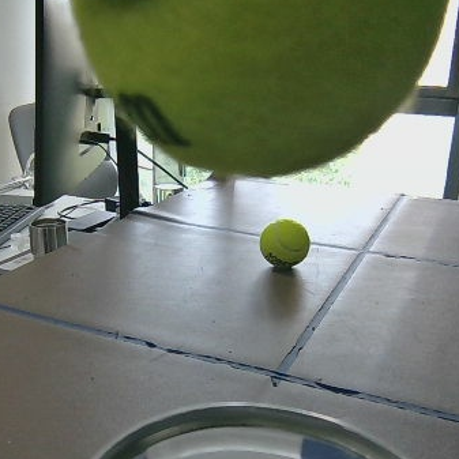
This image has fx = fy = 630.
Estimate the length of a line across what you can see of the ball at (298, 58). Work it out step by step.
Physical span ≈ 6.8 cm
Opposite edges: (87, 58), (429, 58)
Apparent span = 429 - 87 = 342 px
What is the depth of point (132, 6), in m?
0.115
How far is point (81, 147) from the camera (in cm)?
117.3
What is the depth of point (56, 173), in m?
1.054
